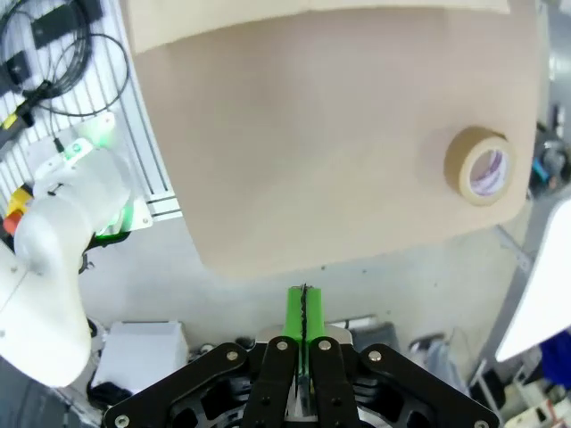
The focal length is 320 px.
Which sits further from the lens, pixel [459, 238] or pixel [29, 176]? Reply in plain English.
Answer: Checking pixel [29, 176] against pixel [459, 238], the farther from the camera turns out to be pixel [459, 238].
Work out which of pixel [399, 53] and pixel [45, 347] is closer to the camera. Reply in plain English.
Answer: Of the two, pixel [399, 53] and pixel [45, 347], the one nearest the camera is pixel [45, 347].
From this vantage point, how far off is pixel [293, 125]? No need to be exact. Reply in plain English.
Answer: Looking through the camera, pixel [293, 125] is about 40 centimetres away.
Please tell me the depth of pixel [500, 333] as seen from the camera. No need to be exact. Reply in plain English.
Answer: The distance between the camera and pixel [500, 333] comes out to 231 centimetres.
I'd like the distance from the camera to pixel [475, 367]. No need to be exact. Reply in plain English.
Answer: In camera coordinates, pixel [475, 367] has a depth of 256 centimetres.
